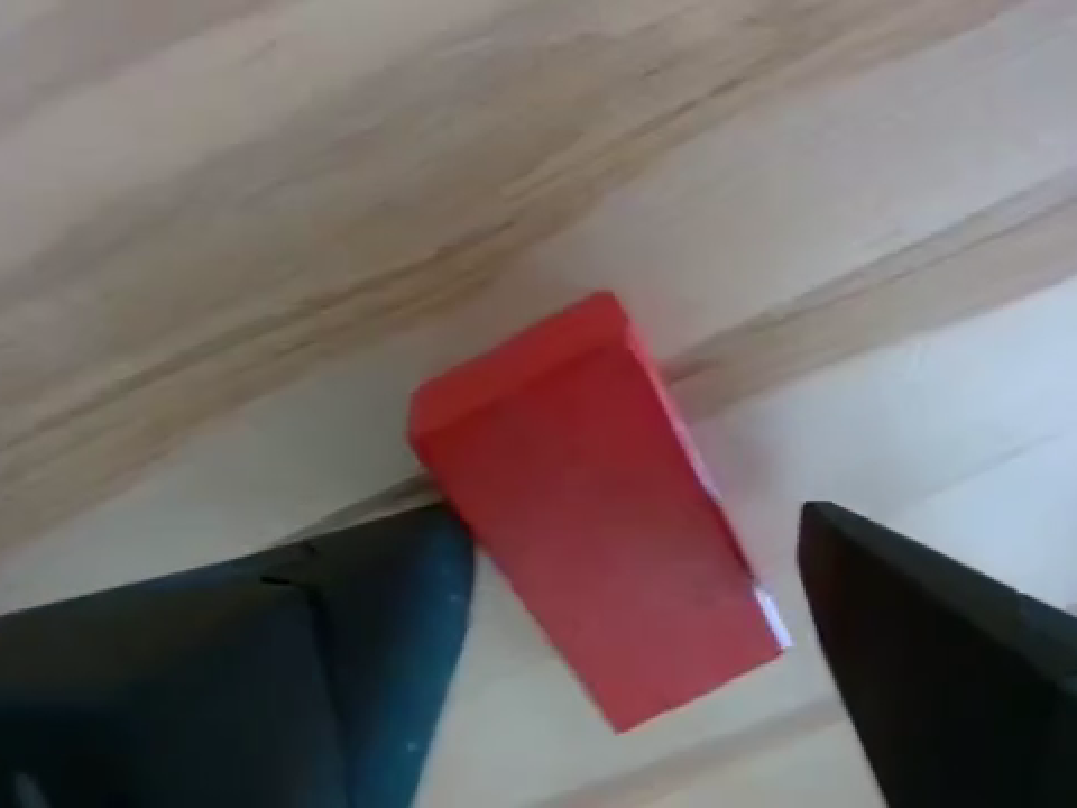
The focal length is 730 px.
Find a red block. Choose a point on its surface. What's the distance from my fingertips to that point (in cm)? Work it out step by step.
Where the fingertips would meet: pixel (637, 539), depth: about 11.0 cm
Red block: pixel (597, 528), depth: about 9.7 cm
Forward = object depth - fingertip depth = 9.7 - 11.0 = -1.3 cm
Right of the fingertips: about -0.6 cm
Down from the fingertips: about -0.4 cm
Total distance = sqrt(forward^2 + right^2 + down^2) = sqrt((-1.3)^2 + (-0.6)^2 + (-0.4)^2) = 1.5 cm
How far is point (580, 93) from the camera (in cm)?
8.7
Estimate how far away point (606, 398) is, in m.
0.089
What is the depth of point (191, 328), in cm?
9.3
